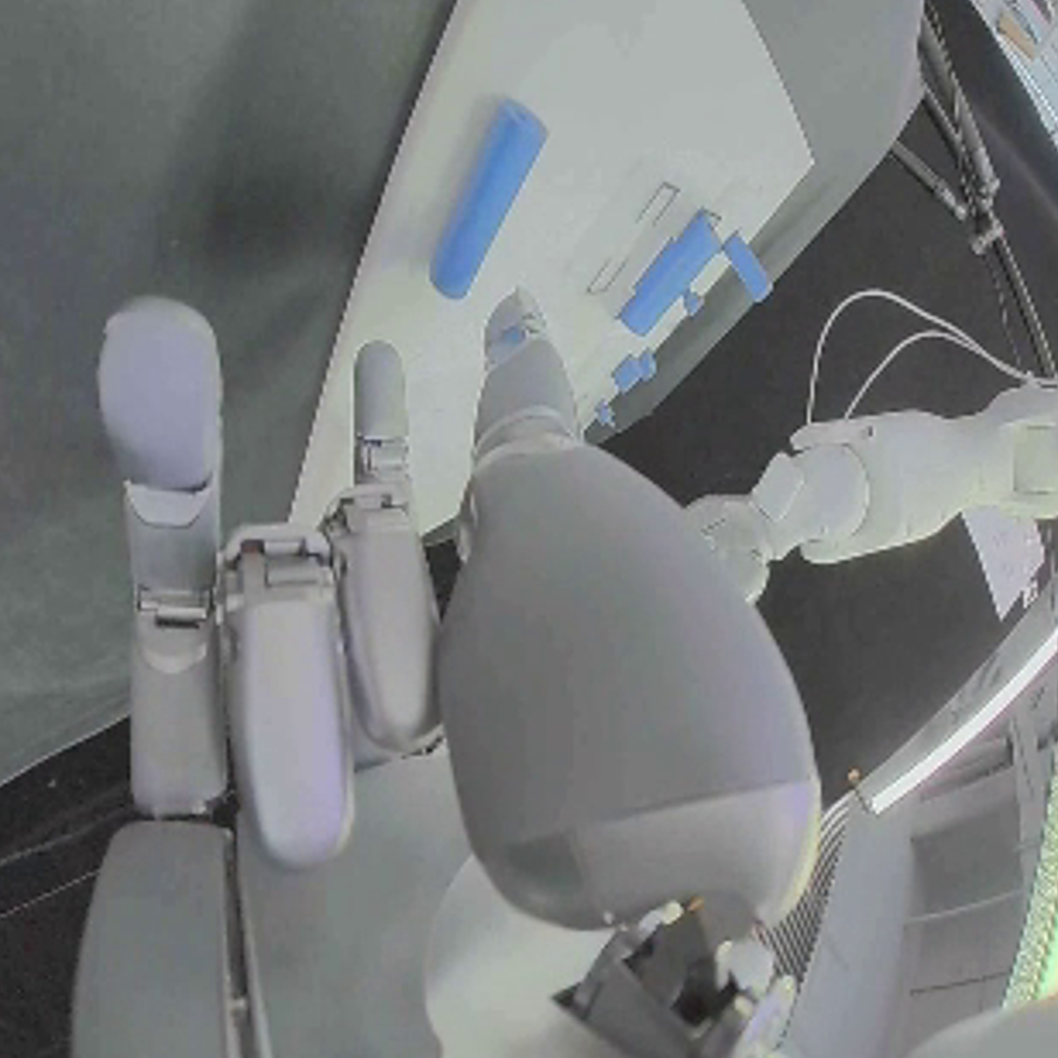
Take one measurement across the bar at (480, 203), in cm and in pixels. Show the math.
Physical size ≈ 4.9 cm
Opposite edges: (437, 291), (527, 110)
Size in pixels = √((527 − 437)² + (291 − 110)²) = 202 px
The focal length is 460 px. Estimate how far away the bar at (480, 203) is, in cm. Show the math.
Depth = focal length × physical size / size in pixels = 460 × 4.9 / 202 = 11.2 cm
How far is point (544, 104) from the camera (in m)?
0.116
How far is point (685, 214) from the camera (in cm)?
18.8
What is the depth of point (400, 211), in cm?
11.7
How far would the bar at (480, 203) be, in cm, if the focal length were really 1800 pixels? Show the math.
Depth = focal length × physical size / size in pixels = 1800 × 4.9 / 202 = 43.7 cm
